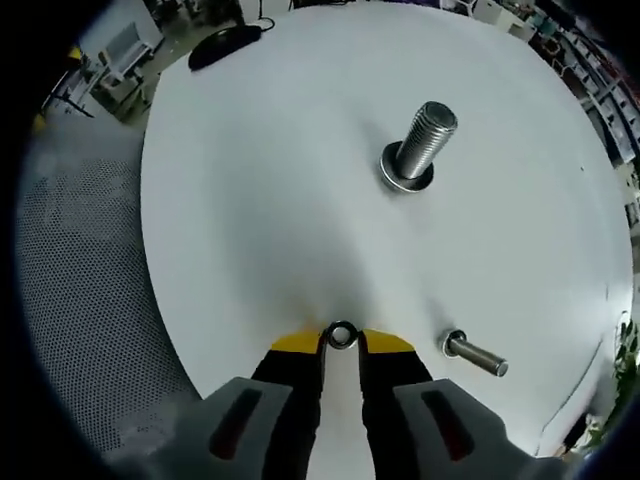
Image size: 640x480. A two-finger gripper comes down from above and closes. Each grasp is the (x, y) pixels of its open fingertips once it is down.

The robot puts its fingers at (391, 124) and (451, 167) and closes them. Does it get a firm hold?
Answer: Yes

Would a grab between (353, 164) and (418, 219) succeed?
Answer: No

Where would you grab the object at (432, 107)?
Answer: [[375, 135], [457, 162]]

